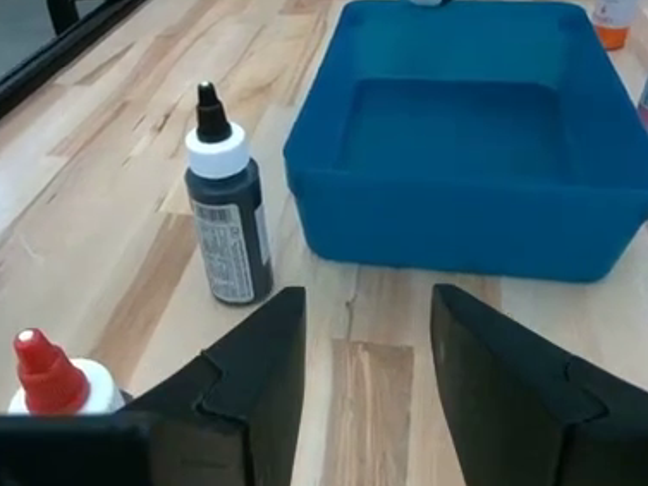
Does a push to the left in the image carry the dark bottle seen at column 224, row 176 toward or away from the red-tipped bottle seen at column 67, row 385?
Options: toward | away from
toward
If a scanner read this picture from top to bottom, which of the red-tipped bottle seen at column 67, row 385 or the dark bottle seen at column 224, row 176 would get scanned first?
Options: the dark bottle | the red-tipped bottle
the dark bottle
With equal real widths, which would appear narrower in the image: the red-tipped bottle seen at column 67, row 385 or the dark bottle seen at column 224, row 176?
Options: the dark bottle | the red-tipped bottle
the dark bottle
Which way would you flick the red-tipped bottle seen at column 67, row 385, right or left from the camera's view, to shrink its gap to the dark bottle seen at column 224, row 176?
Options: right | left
right
